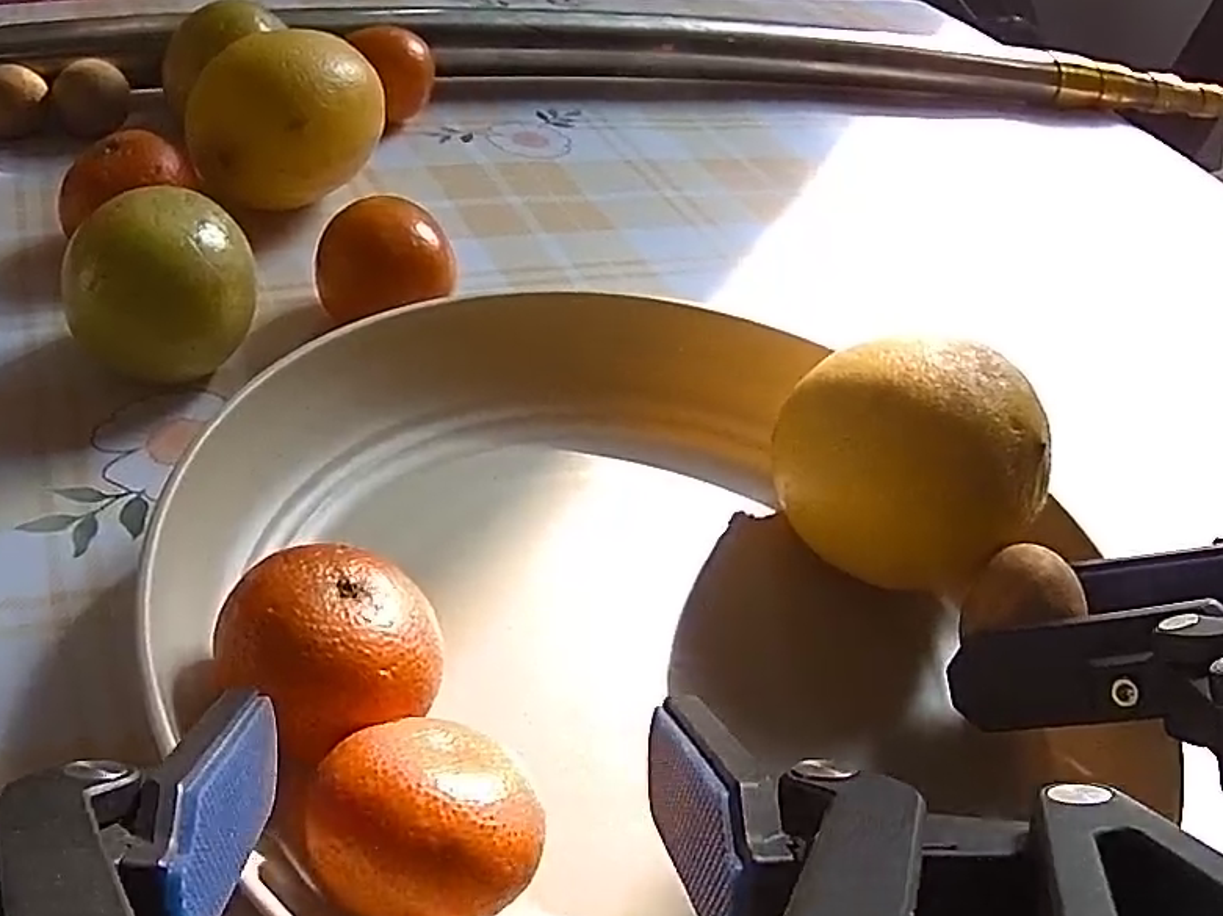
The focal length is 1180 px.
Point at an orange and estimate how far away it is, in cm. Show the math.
Position in the image: (420, 818)
Endpoints: (339, 744), (503, 908)
Apparent span = sqrt((503 - 339)^2 + (908 - 744)^2) = 232 px
Actual span ≈ 3.3 cm
Depth = focal length * actual span / apparent span = 1180 * 3.3 / 232 = 16.8 cm
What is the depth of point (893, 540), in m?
0.217
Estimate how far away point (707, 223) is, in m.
0.384
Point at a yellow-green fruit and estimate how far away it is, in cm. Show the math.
Position in the image: (282, 118)
Endpoints: (183, 120), (384, 120)
Apparent span = 384 - 183 = 201 px
Actual span ≈ 5.9 cm
Depth = focal length * actual span / apparent span = 1180 * 5.9 / 201 = 34.6 cm
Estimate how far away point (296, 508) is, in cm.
23.2
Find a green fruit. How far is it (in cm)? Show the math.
Position in the image: (160, 288)
Endpoints: (159, 187), (159, 382)
Apparent span = 382 - 187 = 195 px
Actual span ≈ 4.5 cm
Depth = focal length * actual span / apparent span = 1180 * 4.5 / 195 = 27.2 cm
